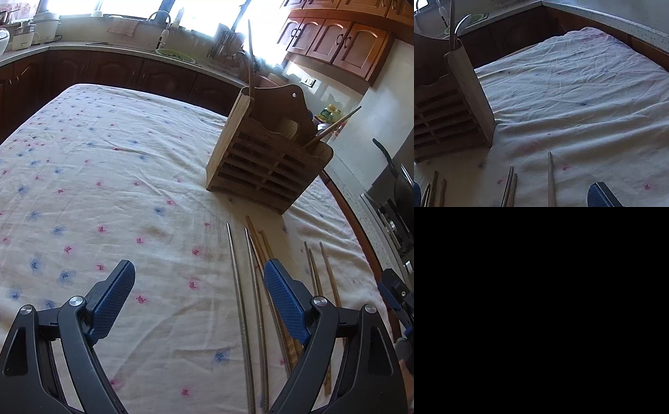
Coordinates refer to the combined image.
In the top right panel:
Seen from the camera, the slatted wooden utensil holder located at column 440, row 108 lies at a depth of 26.7 cm.
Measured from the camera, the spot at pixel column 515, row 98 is 39.8 cm away.
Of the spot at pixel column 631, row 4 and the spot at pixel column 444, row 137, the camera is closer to the spot at pixel column 444, row 137.
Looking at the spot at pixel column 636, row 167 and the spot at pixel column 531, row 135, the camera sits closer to the spot at pixel column 636, row 167.
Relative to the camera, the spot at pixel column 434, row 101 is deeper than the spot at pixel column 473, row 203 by 4.1 cm.
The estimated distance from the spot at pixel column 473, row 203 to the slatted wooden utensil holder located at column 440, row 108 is 12.9 cm.
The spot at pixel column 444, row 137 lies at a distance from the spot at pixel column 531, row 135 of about 12.4 cm.
